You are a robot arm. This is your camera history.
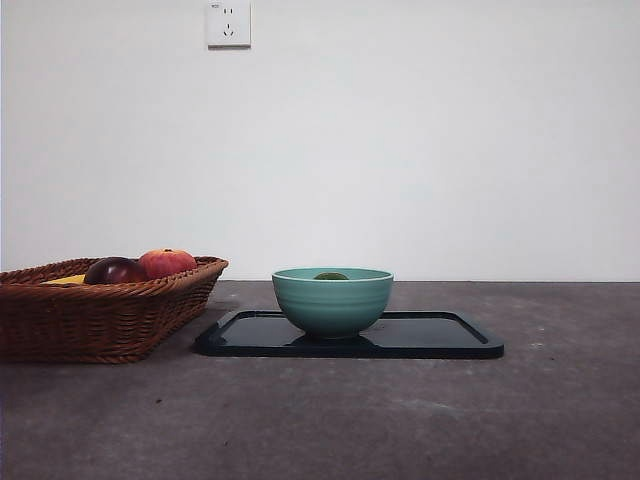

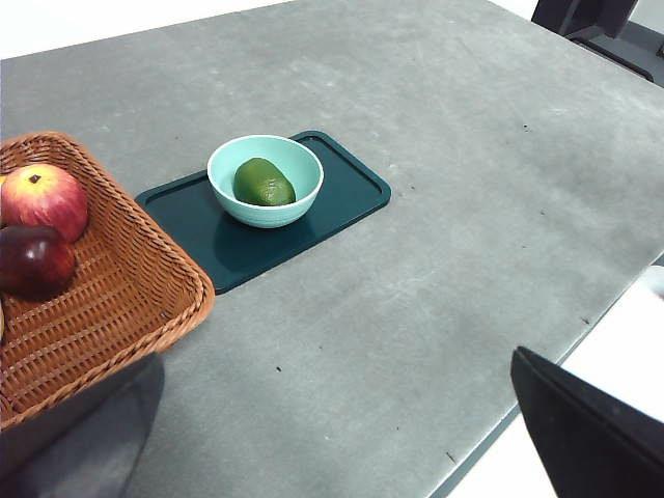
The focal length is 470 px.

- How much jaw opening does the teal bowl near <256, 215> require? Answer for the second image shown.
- It measures about 11.9 cm.
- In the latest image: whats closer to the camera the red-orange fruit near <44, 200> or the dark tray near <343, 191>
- The red-orange fruit sits closer.
